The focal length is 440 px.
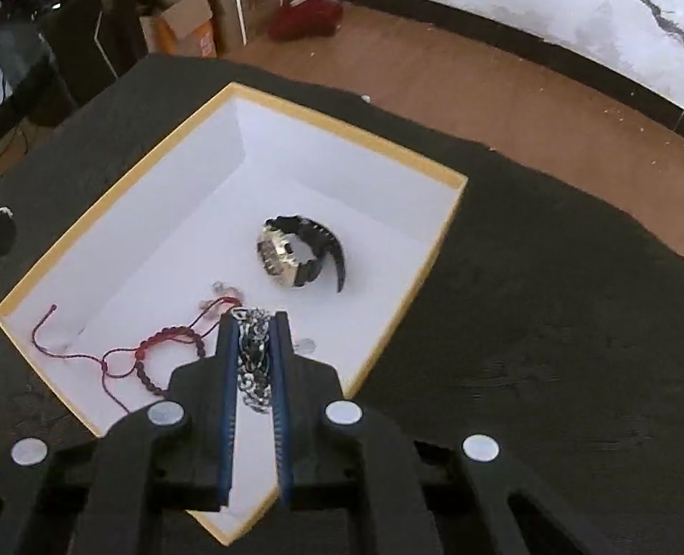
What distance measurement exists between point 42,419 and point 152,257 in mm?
196

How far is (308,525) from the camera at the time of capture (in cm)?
30.8

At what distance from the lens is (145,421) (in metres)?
0.071

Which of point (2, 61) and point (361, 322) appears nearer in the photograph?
point (361, 322)

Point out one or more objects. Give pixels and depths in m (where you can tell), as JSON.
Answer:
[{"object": "red bead bracelet", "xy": [157, 358]}, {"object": "dark patterned cloth", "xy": [575, 325], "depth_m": 0.402}, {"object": "silver chain", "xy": [254, 358]}]

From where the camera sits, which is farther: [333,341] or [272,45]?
[272,45]

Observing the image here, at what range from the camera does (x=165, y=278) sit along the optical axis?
39.7cm

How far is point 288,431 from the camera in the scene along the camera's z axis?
75 millimetres

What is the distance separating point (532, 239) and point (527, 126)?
941mm

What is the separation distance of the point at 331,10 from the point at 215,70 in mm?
1015

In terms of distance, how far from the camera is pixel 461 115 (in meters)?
1.214

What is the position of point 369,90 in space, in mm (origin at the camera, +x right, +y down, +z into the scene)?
(100, -555, 1244)

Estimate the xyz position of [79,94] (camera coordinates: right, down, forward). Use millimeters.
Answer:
(-693, -485, 950)

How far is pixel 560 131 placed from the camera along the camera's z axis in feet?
3.976

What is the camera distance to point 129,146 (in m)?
0.485

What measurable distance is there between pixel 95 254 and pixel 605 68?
164.9 centimetres

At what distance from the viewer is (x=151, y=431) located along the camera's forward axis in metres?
0.069

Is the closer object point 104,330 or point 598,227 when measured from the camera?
point 104,330
